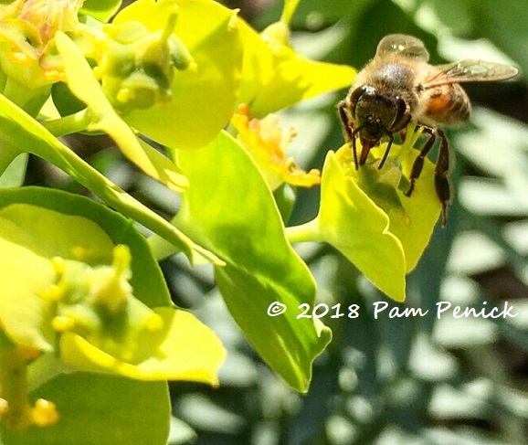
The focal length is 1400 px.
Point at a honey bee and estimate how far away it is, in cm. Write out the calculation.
Position in the image: (411, 101)
Opposite edges: (347, 140), (506, 65)
Apparent size = √((506 - 347)² + (140 - 65)²) = 176 px
Actual size ≈ 1.3 cm
Depth = focal length × actual size / apparent size = 1400 × 1.3 / 176 = 10.3 cm
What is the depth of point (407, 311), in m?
0.13
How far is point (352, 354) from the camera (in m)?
0.13
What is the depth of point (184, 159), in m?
0.08
